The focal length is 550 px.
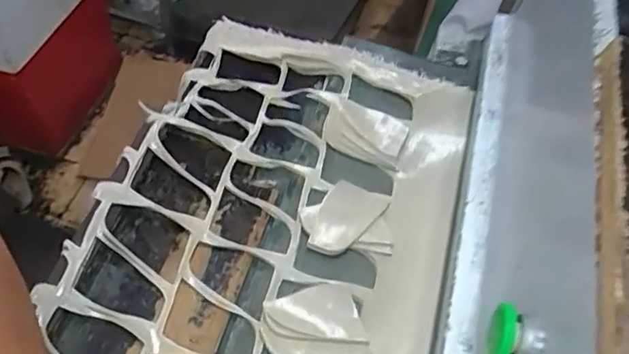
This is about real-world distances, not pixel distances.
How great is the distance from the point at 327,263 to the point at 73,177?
1.533m

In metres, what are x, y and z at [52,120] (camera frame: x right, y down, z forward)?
(-0.920, -0.197, 1.918)

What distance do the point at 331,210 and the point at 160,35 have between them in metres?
1.904

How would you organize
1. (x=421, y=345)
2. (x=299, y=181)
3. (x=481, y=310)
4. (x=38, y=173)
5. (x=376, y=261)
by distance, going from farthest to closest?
(x=38, y=173) > (x=299, y=181) > (x=376, y=261) > (x=421, y=345) > (x=481, y=310)

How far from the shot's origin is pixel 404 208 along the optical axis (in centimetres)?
63.5

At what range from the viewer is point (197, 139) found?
0.671m

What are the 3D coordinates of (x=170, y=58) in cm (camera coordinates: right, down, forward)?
(-59.0, -48.7, 223.7)

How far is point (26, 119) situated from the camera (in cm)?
189.7

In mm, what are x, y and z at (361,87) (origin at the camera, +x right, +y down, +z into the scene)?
(64, -122, 745)

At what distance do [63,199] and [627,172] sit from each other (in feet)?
6.053

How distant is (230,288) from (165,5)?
1957mm

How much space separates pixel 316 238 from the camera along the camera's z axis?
582 mm

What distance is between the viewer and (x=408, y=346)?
1.717ft

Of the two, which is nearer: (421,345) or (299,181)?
(421,345)

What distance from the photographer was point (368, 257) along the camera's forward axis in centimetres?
59.5

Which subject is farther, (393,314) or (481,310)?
(393,314)

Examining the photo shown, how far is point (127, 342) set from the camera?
0.526 meters

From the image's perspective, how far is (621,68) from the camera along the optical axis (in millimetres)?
341

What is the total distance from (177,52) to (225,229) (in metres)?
1.787

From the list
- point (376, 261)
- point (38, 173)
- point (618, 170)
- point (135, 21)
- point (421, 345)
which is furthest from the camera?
point (135, 21)

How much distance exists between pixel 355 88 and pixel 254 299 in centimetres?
33.0

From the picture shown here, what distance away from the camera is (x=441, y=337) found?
0.465 metres

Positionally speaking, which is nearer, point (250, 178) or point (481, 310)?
point (481, 310)
